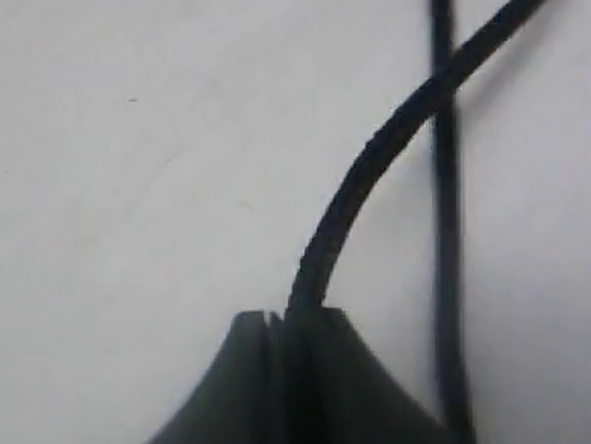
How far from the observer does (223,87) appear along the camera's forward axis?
0.230 meters

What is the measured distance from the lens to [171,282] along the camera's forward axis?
0.736 feet

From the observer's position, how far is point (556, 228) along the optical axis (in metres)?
0.194

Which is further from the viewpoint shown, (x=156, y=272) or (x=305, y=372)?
(x=156, y=272)

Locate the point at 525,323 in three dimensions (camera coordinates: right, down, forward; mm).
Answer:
(59, 26, 193)

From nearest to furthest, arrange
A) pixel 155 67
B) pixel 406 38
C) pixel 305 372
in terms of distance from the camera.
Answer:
pixel 305 372, pixel 406 38, pixel 155 67

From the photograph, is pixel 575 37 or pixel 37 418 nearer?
pixel 575 37

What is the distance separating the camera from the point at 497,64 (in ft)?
0.675

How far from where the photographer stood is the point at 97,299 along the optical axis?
0.231 metres

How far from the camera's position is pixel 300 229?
0.215m

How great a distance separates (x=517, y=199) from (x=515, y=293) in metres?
0.025

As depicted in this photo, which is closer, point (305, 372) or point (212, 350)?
point (305, 372)

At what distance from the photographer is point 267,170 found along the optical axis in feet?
0.725

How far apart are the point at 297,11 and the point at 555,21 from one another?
0.075 m

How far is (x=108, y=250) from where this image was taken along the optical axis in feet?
0.762

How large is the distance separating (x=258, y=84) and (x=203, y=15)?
0.031m

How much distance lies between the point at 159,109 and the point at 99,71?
27 mm

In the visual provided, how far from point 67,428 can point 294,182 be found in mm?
100

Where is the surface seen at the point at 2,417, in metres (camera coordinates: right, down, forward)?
(-0.090, 0.060, 0.233)

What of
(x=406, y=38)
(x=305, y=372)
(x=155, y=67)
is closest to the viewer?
(x=305, y=372)

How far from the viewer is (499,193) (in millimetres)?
200

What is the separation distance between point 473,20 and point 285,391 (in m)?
0.144

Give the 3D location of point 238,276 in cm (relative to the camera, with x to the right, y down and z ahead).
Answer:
(-1.7, 1.6, 21.8)
